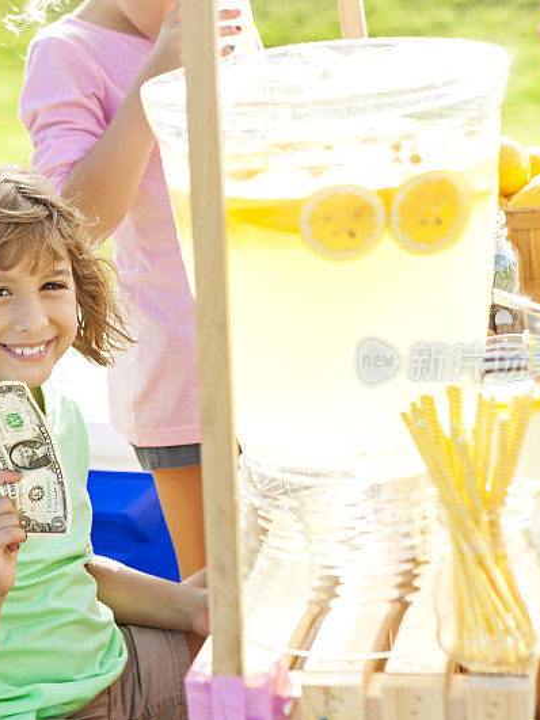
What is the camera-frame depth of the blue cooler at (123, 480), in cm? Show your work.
Edge pixels: (83, 356), (139, 570)
Physical size across the line of sight ≈ 33.0 cm
Size in the image = √((139 − 83)² + (570 − 356)²) = 221 px
Focal length ≈ 2510 px
Depth = focal length × physical size ÷ size in the image = 2510 × 33.0 ÷ 221 = 374.8 cm
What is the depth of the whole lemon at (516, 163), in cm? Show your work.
Edge pixels: (508, 137), (508, 198)
Physical size across the line of sight ≈ 8.1 cm
Size in the image = 198 − 137 = 61 px
Depth = focal length × physical size ÷ size in the image = 2510 × 8.1 ÷ 61 = 333.3 cm
